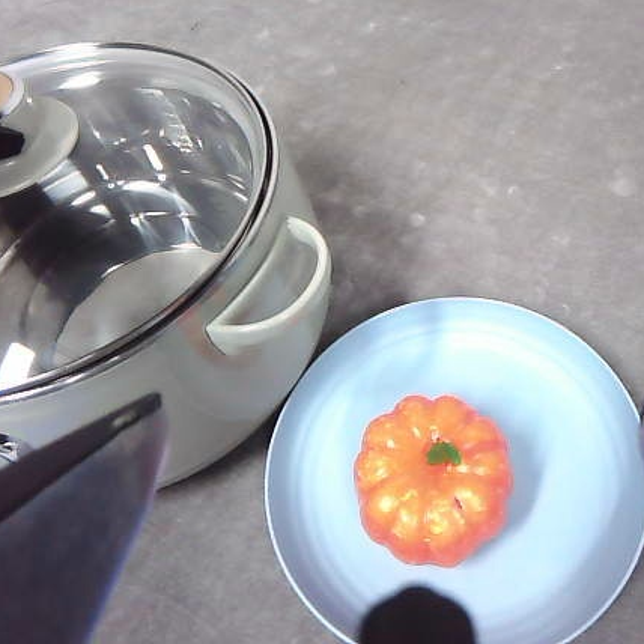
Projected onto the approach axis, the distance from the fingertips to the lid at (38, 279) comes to 29 centimeters.
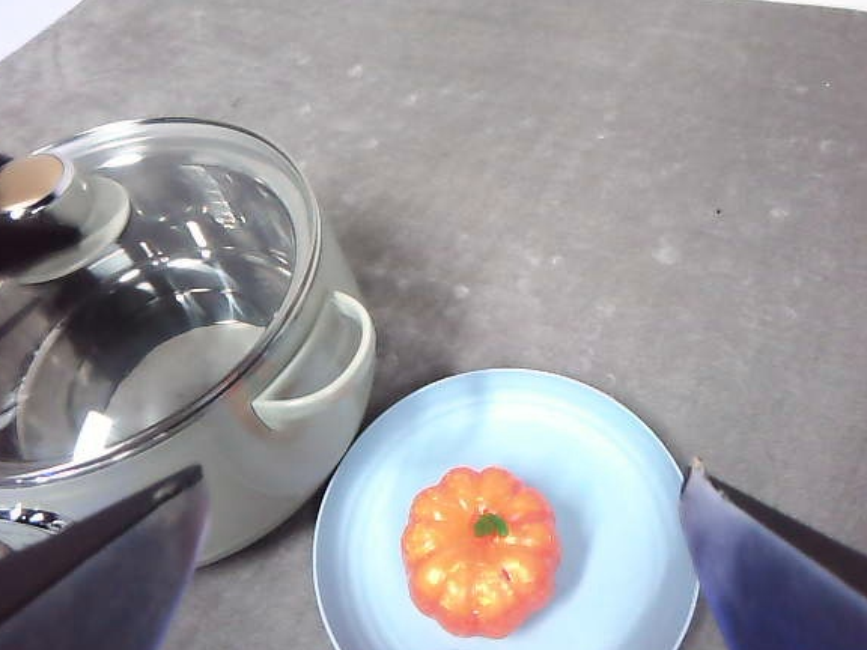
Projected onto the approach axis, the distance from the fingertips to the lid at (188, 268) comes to 32 centimeters.
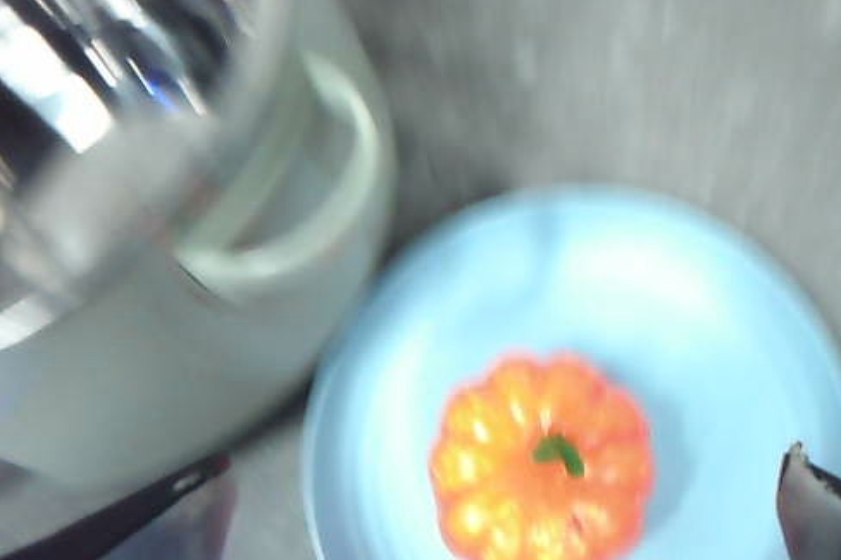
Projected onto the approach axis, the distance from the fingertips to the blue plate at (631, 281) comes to 19 centimeters.
